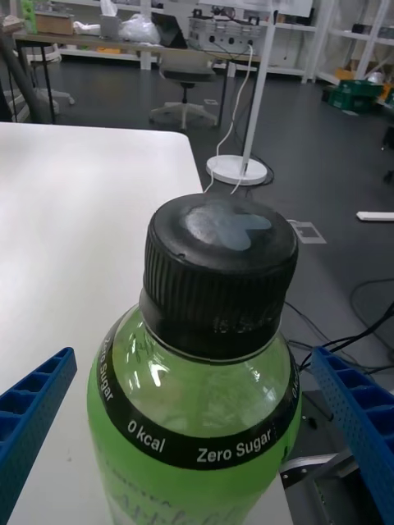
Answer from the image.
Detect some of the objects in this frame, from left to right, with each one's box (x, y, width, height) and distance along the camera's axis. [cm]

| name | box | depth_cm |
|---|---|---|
| office chair | [4, 43, 71, 79] | 299.4 |
| cardboard box | [35, 11, 38, 24] | 209.3 |
| white shelf | [53, 0, 110, 13] | 345.1 |
| white shelf | [59, 48, 81, 13] | 507.8 |
| white plastic bag | [73, 21, 27, 14] | 222.4 |
| white plastic bag | [119, 14, 41, 31] | 215.5 |
| office chair | [149, 52, 69, 78] | 270.2 |
| white pole stand | [206, 11, 71, 174] | 234.9 |
| white shelf | [268, 66, 37, 10] | 519.5 |
| white shelf | [276, 23, 40, 10] | 472.5 |
| white shelf | [317, 72, 23, 13] | 494.9 |
| green plastic crate | [328, 89, 48, 24] | 416.7 |
| white shelf | [329, 29, 40, 12] | 430.8 |
| cardboard box | [335, 68, 20, 12] | 475.1 |
| green plastic crate | [337, 80, 46, 18] | 401.7 |

